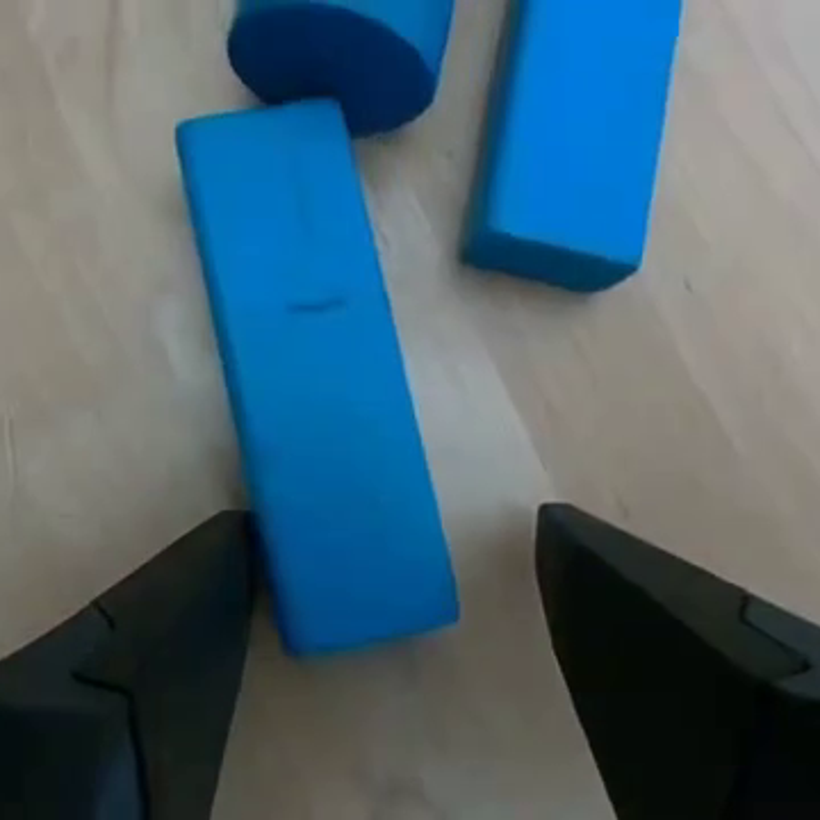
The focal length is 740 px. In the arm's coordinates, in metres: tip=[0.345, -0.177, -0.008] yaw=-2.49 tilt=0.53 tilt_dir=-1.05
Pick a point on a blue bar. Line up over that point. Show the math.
Blue bar: pixel (315, 363)
Where the gripper would land: (393, 538)
Gap right in the image: about -0.013 m
Gap up in the image: about 0.023 m
Image right, in the arm's axes = (cos(yaw), sin(yaw)) = (cos(-2.49), sin(-2.49)) = (-0.795, -0.606)
Image up, in the arm's axes = (-sin(yaw), cos(yaw)) = (0.606, -0.795)
Move = gap right * image right + gap up * image up = -0.013 * (-0.795, -0.606) + 0.023 * (0.606, -0.795) = (0.024, -0.010) m
Target = tip + move = (0.345, -0.177) + (0.024, -0.010) = (0.369, -0.187) m
Length of the move = sqrt(0.024^2 + (-0.010)^2) = 0.026 m
Lined up already (within 0.02 m)? 0.026 >= 0.02, so no
